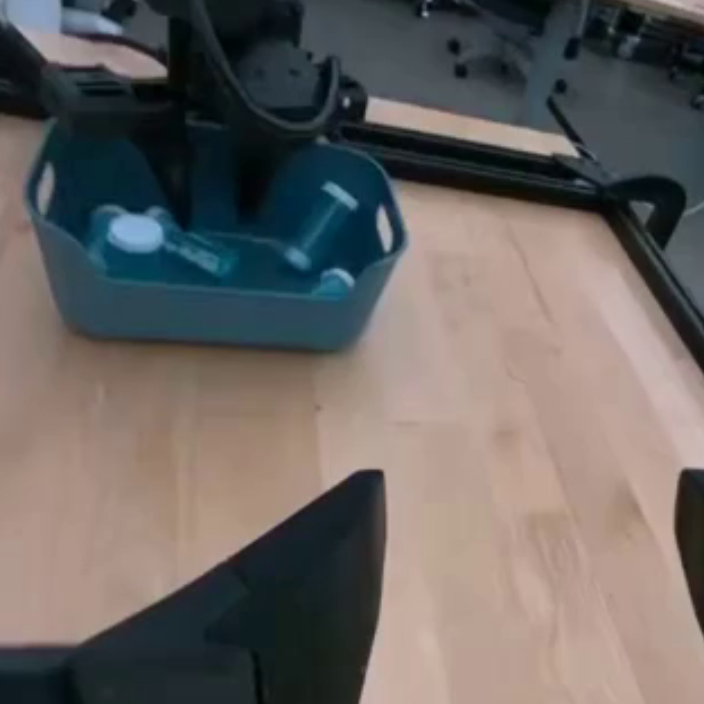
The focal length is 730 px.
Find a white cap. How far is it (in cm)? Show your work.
Position in the image: (136, 233)
Opposite edges: (107, 234), (163, 234)
Span in pixels = 163 - 107 = 56 px
True span ≈ 2.9 cm
Depth = focal length * true span / span in pixels = 730 * 2.9 / 56 = 37.8 cm
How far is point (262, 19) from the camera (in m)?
0.377
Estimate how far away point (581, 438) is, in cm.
46.6
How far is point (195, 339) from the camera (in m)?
0.416
